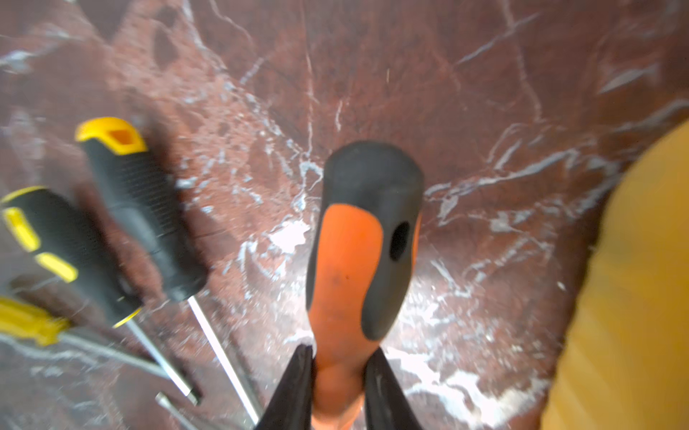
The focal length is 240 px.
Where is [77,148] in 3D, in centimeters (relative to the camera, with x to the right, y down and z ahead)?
(-14.5, -3.5, 13.5)

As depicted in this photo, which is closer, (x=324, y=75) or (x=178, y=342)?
(x=324, y=75)

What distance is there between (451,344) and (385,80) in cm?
12.1

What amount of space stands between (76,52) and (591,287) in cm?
25.0

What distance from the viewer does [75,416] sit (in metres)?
0.209

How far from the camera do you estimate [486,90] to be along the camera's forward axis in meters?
0.092

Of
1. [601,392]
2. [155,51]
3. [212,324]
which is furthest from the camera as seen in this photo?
[212,324]

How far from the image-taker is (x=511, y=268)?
0.353ft

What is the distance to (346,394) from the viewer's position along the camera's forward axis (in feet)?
0.243

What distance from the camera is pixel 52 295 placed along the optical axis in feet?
0.564

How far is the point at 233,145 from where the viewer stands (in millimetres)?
117

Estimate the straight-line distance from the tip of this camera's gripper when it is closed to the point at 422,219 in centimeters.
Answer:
6.4

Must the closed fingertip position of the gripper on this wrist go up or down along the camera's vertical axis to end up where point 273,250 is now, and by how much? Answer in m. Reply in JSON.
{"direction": "up", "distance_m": 0.033}

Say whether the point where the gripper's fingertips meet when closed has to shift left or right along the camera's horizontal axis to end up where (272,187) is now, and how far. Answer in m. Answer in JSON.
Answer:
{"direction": "left", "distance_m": 0.032}

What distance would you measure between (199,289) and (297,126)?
3.75 inches

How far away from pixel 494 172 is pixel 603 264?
0.048 metres

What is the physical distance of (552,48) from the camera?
8.5 cm

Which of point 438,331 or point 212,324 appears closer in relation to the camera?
point 438,331

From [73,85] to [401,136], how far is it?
16.8cm

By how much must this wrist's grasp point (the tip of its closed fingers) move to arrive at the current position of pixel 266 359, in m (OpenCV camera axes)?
(-0.044, 0.032, 0.054)

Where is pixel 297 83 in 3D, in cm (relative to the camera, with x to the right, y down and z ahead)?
(-1.7, -5.3, 10.4)

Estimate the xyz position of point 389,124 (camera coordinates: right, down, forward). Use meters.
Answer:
(0.022, -0.036, 0.102)

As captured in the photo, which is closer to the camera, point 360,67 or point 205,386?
point 360,67

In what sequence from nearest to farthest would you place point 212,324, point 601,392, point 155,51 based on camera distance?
1. point 601,392
2. point 155,51
3. point 212,324

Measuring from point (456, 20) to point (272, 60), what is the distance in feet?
0.240

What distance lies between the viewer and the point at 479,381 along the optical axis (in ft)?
0.411

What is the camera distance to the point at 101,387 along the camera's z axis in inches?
7.48
